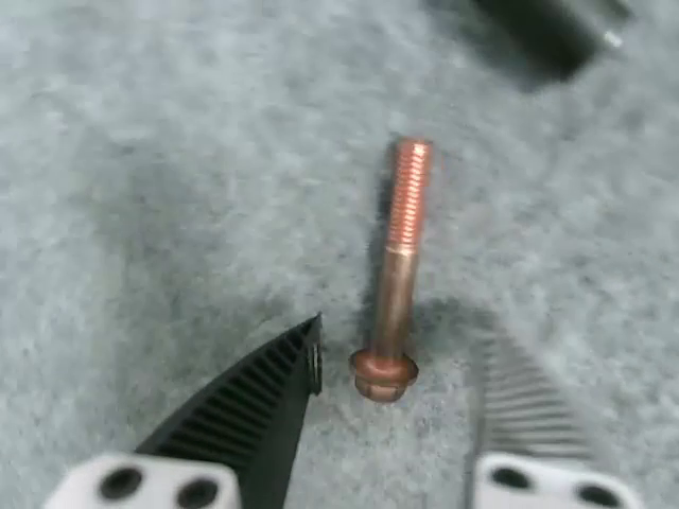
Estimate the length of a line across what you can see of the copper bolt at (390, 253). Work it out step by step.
Actual size ≈ 7.6 cm
Endpoints: (381, 401), (398, 143)
Size in the image = √((398 - 381)² + (401 - 143)²) = 259 px
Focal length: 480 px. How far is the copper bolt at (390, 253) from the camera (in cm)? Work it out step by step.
Distance = focal length · actual size / size in the image = 480 · 7.6 / 259 = 14.1 cm
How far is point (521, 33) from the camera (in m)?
0.102
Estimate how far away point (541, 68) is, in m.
0.111
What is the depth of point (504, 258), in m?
0.128
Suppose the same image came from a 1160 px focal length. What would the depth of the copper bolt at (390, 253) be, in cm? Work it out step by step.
Distance = focal length · actual size / size in the image = 1160 · 7.6 / 259 = 34.0 cm
